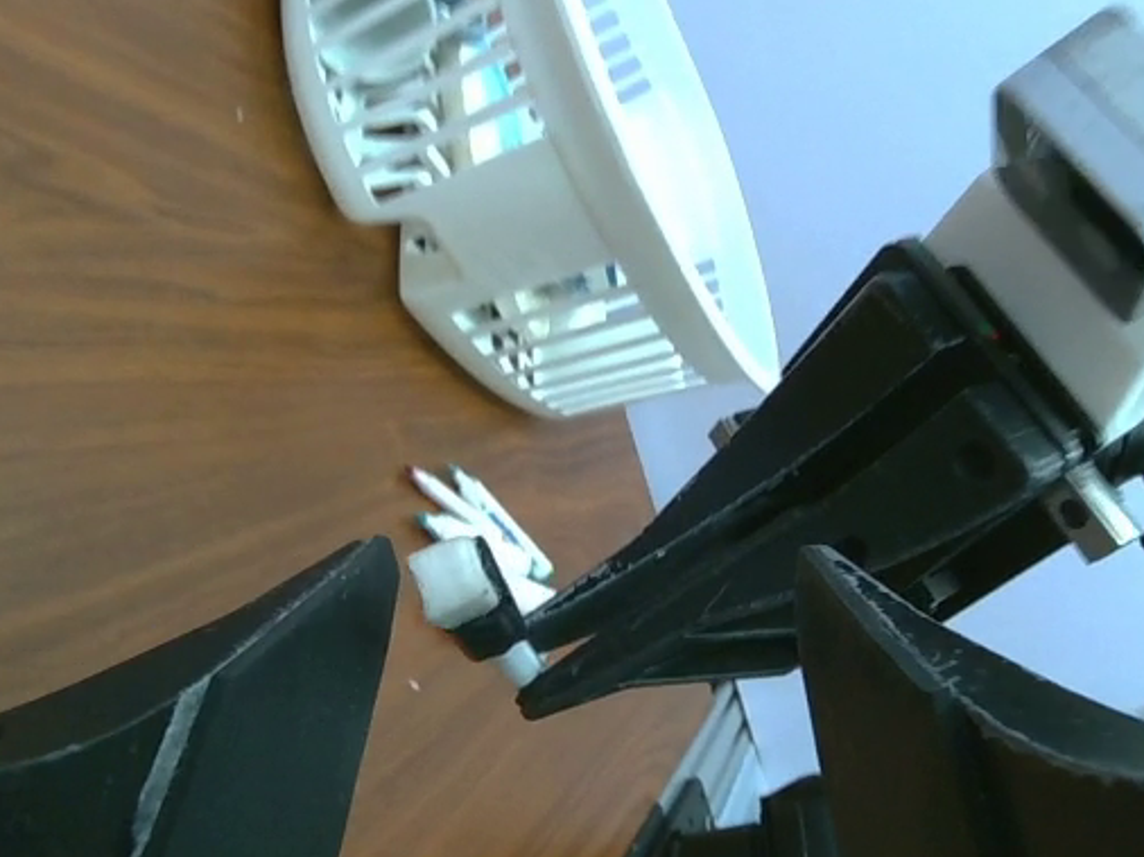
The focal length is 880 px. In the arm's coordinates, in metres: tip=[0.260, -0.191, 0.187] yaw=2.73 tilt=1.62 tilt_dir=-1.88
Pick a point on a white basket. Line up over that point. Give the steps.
White basket: at (503, 100)
Spot straight below the gripper: (459, 606)
Error right in the image ~ 0.013 m
Error up in the image ~ 0.294 m
Image right, in the arm's axes = (cos(yaw), sin(yaw)) = (cos(2.73), sin(2.73)) = (-0.916, 0.400)
Image up, in the arm's axes = (-sin(yaw), cos(yaw)) = (-0.400, -0.916)
Move = error right * image right + error up * image up = 0.013 * (-0.916, 0.400) + 0.294 * (-0.400, -0.916) = (-0.130, -0.264) m
New position = tip + move = (0.260, -0.191) + (-0.130, -0.264) = (0.130, -0.455) m
Distance to move = sqrt((-0.130)**2 + (-0.264)**2) = 0.294 m
Lined up before moving (within 0.02 m)? 0.294 >= 0.02, so no
